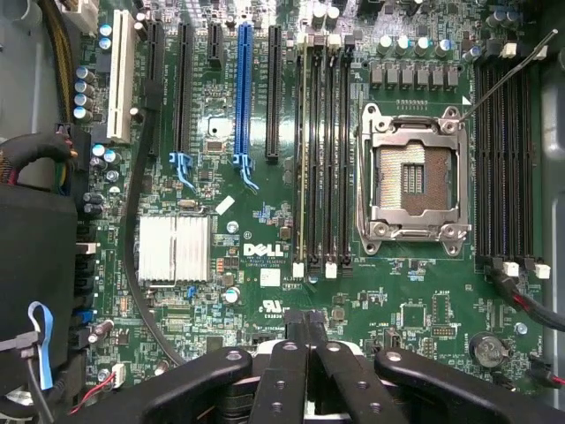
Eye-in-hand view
False or true: from the camera, it is false that the CPU socket is right of the heatsink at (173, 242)?

false

Suppose an object were set at the exact midpoint of the heatsink and the CPU socket. Would it show up right of the heatsink in the image?

yes

If this photo were turned upside down, which would then appear higher in it: the heatsink or the CPU socket?

the heatsink

